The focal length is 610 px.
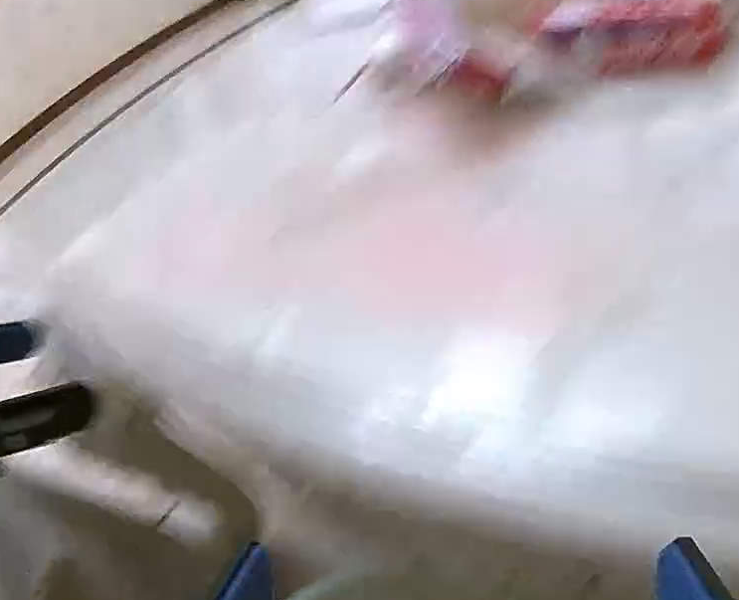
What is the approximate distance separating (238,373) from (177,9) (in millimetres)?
3704

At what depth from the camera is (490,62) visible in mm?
271

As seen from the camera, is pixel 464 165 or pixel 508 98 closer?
pixel 464 165

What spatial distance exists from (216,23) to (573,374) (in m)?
3.604

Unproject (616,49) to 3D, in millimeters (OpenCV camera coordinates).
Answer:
(130, -145, 301)

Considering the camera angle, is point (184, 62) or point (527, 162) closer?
point (527, 162)

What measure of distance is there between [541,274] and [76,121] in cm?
298.5

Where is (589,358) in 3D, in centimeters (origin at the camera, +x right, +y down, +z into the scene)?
(6.4, 1.6, 16.9)

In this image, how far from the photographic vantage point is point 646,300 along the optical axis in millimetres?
179

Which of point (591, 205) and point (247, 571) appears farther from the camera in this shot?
point (591, 205)

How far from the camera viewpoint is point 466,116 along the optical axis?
30.5cm

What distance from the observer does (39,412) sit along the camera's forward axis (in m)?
0.180

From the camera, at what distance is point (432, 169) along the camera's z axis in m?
0.271

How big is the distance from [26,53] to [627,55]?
3235 millimetres

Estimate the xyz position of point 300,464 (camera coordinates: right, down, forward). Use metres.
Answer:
(-0.023, 0.051, 0.189)

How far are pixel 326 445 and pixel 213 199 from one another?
0.174 m

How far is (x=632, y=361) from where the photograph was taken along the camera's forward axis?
16.4 centimetres

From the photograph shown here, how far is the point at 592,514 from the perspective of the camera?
0.140 metres

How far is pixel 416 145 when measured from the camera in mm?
294

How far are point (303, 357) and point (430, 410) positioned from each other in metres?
0.051

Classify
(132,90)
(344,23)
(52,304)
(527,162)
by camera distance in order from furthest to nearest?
(132,90) → (344,23) → (52,304) → (527,162)

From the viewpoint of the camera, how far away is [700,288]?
177 mm

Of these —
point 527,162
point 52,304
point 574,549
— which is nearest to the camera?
point 574,549
